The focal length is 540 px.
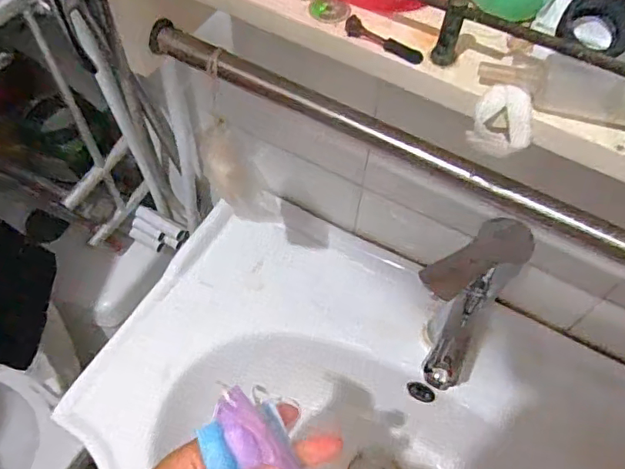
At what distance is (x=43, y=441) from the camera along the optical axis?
0.967 metres

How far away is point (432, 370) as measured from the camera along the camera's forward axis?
0.438 m

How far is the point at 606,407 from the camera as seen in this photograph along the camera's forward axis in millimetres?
568

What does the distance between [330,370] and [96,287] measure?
1.430ft

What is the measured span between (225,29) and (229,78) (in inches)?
5.62

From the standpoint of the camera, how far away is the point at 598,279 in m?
0.518

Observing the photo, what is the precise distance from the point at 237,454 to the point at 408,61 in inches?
9.46

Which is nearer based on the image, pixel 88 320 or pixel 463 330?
pixel 463 330

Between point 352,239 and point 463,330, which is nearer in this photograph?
point 463,330

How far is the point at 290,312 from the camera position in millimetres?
613

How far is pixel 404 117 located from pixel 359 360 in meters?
0.300

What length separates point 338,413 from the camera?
0.630m

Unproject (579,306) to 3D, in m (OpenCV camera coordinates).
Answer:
(0.266, 0.072, 0.535)

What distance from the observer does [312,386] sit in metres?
0.621

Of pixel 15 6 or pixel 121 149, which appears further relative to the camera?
pixel 121 149

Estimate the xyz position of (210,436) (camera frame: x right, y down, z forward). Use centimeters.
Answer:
(-6.1, 12.1, 32.2)

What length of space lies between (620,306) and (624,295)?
0.043ft

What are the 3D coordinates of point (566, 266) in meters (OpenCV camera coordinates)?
(0.251, 0.031, 0.533)

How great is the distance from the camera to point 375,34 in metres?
0.263

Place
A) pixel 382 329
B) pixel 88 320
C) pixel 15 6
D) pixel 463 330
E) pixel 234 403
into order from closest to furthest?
pixel 234 403, pixel 463 330, pixel 15 6, pixel 382 329, pixel 88 320

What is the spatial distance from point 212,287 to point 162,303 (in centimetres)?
5.7

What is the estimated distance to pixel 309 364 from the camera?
619mm

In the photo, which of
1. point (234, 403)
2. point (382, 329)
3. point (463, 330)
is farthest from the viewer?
point (382, 329)
